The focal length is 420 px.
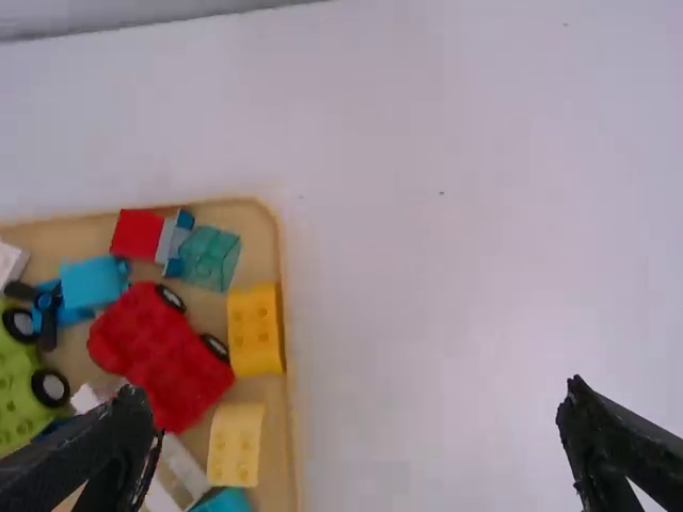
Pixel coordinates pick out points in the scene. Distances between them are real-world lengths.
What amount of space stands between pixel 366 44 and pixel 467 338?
0.808 feet

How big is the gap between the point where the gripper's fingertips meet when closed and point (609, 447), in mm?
51

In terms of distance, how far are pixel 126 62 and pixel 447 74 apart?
0.267 m

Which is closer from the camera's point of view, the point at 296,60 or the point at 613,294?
the point at 613,294

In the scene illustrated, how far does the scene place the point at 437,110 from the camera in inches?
12.76

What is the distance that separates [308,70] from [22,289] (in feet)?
0.871

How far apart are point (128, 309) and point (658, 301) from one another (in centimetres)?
36.2

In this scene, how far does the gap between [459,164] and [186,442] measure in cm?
27.8

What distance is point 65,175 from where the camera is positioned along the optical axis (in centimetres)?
32.9

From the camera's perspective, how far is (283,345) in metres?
0.285

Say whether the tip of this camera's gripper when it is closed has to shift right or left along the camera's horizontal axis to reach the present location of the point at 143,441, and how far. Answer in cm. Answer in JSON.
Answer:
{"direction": "left", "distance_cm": 4.6}

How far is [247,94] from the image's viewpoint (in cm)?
33.5

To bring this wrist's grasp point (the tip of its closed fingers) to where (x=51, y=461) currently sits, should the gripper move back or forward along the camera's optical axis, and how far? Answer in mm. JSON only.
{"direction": "back", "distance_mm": 30}

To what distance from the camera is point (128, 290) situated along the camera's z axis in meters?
0.278

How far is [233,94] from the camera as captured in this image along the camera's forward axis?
33.6 centimetres

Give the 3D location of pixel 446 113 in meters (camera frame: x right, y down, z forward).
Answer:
(0.075, -0.114, 0.323)

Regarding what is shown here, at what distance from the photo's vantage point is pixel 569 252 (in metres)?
0.297

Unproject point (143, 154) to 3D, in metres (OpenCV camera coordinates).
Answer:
(-0.165, -0.084, 0.329)

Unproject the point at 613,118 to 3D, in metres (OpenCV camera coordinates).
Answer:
(0.201, -0.108, 0.315)

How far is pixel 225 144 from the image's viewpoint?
32.7 centimetres

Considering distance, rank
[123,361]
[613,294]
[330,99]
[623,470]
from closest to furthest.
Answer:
[623,470] < [123,361] < [613,294] < [330,99]

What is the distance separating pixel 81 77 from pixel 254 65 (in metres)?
0.147

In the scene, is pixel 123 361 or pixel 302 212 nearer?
pixel 123 361

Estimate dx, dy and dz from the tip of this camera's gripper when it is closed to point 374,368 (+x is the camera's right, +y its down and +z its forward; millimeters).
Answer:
(16, 41, 193)

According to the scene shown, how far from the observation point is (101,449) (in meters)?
0.076

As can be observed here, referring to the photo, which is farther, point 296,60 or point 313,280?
point 296,60

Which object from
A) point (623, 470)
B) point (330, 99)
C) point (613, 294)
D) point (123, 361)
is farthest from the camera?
point (330, 99)
